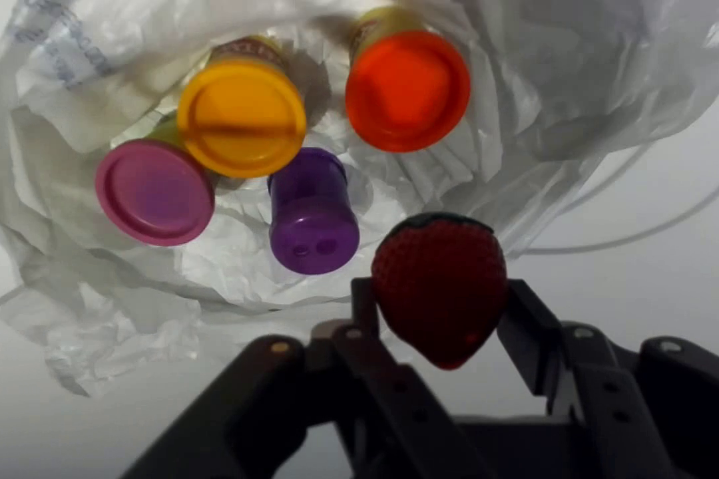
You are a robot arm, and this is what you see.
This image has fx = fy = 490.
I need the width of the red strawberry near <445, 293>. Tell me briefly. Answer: 45 mm or so.
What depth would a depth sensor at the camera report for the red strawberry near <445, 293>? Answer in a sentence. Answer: The red strawberry near <445, 293> sits about 153 mm away.
